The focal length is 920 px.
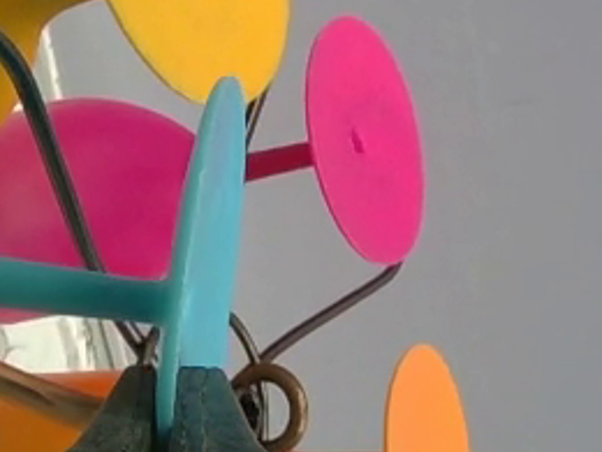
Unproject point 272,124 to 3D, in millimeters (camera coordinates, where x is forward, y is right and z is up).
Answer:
(621, -21, 68)

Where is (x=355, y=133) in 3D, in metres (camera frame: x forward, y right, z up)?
(0.280, 0.016, 0.028)

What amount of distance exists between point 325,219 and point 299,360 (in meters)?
0.108

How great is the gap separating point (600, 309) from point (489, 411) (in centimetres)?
10.1

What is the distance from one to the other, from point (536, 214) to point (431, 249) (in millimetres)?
69

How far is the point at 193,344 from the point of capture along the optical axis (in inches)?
5.54

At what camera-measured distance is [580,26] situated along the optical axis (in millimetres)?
535

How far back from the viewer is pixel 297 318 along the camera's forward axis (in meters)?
0.651

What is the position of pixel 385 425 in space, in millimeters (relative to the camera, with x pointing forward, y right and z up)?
(265, 24, -58)

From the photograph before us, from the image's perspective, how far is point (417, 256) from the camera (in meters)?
0.605

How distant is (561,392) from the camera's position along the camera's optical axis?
23.23 inches

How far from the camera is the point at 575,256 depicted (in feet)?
1.857

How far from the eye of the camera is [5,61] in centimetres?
15.1

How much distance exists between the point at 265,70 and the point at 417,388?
0.122 metres

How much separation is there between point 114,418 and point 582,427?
1.733 ft

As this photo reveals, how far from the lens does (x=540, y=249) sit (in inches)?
22.56

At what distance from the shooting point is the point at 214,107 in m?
0.143
